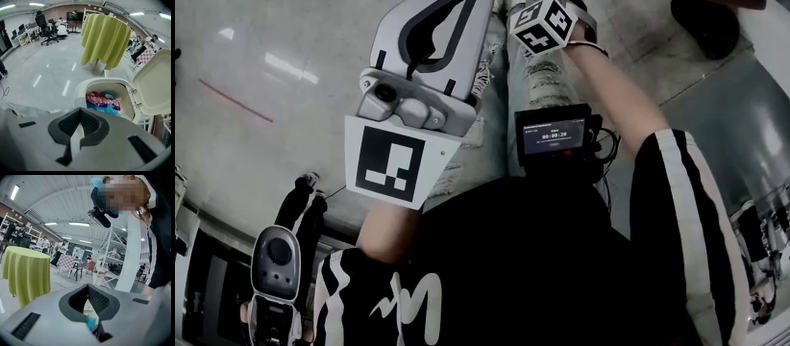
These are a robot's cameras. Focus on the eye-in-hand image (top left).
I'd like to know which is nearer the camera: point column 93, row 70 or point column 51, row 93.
Point column 51, row 93 is closer to the camera.
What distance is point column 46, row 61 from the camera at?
Looks like 734 millimeters.
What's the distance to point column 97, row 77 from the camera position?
Around 737 millimeters.
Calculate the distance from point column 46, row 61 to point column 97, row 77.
approx 983 millimeters
